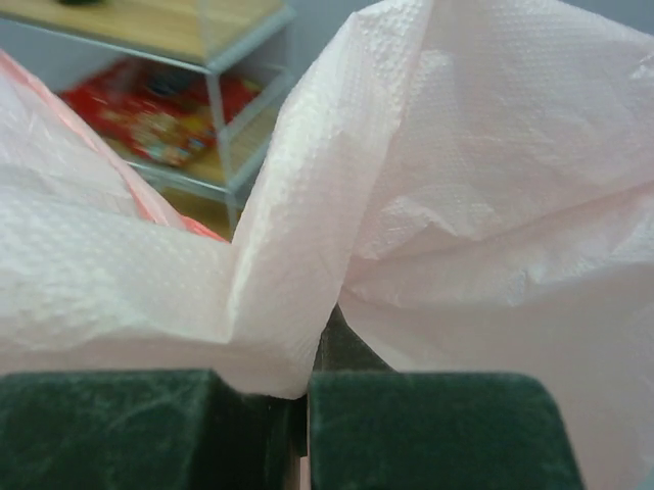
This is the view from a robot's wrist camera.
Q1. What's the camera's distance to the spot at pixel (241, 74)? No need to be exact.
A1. 59 cm

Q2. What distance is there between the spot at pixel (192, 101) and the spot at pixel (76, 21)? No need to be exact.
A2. 15 cm

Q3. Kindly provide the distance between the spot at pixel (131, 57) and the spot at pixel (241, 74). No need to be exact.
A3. 15 cm

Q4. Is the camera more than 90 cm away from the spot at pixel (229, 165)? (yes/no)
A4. no

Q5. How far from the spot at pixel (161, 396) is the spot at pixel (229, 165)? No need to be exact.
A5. 51 cm

